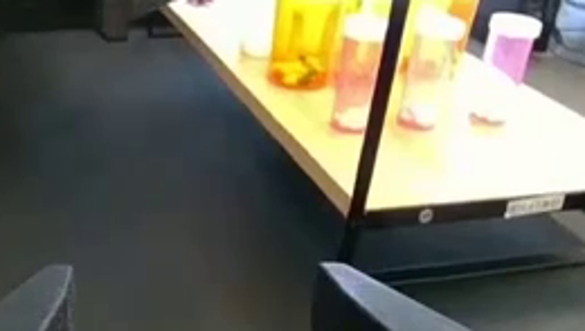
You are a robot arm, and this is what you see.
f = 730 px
Which has the larger distance to the camera, the spot at pixel column 563, row 140 or the spot at pixel column 68, row 212? -> the spot at pixel column 563, row 140
Estimate how far the spot at pixel column 543, row 7 lies from the spot at pixel column 257, row 296 in the physical scene. -> 3.461 metres
How far is it from the spot at pixel column 331, row 48 over to the spot at pixel column 68, row 212? -> 0.206 metres
Hey, which is nearer the camera, the spot at pixel column 543, row 7 or the spot at pixel column 331, row 48? -> the spot at pixel column 331, row 48
Distance from the spot at pixel column 25, row 149 to the spot at pixel column 563, row 140? -> 0.327 metres
